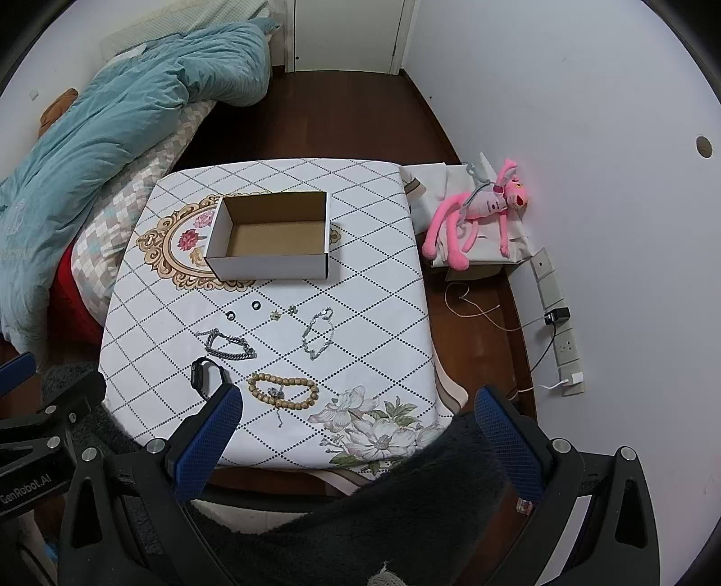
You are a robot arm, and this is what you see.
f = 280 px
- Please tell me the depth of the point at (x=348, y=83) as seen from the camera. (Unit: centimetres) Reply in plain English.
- From where the picture was taken, the point at (x=348, y=83) is about 155.4 cm away.
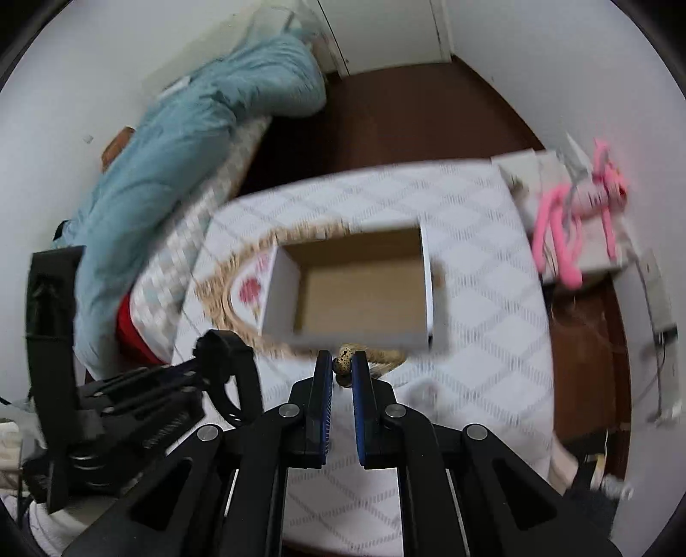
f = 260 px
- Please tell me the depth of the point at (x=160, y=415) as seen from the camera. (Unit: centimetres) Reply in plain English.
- From where the picture was taken, the point at (x=160, y=415) is about 8.7 cm away.
